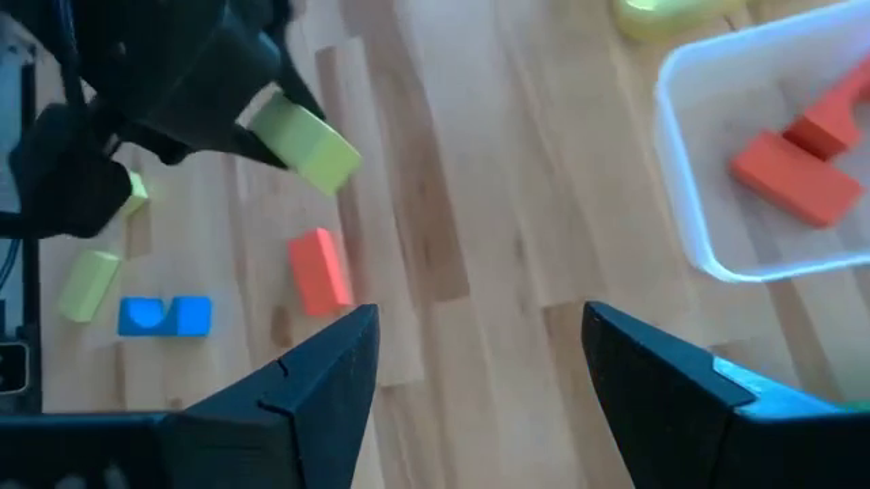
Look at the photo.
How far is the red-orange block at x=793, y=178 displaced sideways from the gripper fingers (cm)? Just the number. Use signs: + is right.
19.2

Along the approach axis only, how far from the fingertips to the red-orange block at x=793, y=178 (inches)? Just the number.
6.1

